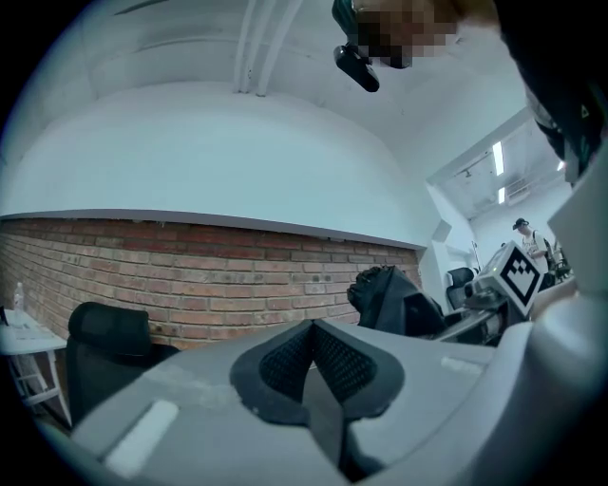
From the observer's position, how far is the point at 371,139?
1457mm

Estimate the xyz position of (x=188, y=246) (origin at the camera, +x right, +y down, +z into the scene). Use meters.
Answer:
(-0.515, 0.006, 0.523)

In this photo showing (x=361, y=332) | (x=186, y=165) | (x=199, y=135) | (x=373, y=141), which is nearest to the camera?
(x=361, y=332)

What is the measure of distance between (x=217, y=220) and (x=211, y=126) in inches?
24.79

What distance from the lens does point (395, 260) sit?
3.318 feet

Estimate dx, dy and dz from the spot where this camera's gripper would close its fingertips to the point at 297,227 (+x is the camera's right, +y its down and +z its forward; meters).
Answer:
(-0.046, -0.133, 0.525)

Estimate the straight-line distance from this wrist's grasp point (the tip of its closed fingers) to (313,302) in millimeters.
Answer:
598

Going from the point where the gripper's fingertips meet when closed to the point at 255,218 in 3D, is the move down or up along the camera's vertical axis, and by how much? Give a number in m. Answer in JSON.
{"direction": "up", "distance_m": 0.158}

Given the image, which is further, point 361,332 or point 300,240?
point 300,240

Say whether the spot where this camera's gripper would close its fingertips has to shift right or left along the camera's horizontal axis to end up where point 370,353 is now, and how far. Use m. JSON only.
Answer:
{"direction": "right", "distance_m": 0.022}

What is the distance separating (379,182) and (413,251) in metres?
0.72

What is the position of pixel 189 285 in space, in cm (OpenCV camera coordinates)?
(-47.8, 16.5, 47.9)

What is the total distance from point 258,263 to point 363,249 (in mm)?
656

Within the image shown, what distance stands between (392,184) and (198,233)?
152.0 cm

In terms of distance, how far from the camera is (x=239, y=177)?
574 millimetres

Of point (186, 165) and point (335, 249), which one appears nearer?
point (186, 165)

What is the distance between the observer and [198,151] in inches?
20.74

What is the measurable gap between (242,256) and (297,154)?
66.0 cm

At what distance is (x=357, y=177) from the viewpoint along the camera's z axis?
92.8 centimetres

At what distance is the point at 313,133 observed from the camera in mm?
937

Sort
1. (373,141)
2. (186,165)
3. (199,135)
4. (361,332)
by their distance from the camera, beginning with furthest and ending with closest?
(373,141) → (199,135) → (186,165) → (361,332)

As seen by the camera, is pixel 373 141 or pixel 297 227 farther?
pixel 373 141

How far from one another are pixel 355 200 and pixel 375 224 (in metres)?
0.19

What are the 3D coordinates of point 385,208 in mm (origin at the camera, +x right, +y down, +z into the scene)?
(570, -266, 944)

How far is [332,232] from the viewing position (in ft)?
2.31

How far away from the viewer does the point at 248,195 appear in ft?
1.85

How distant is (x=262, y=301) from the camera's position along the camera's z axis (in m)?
0.58
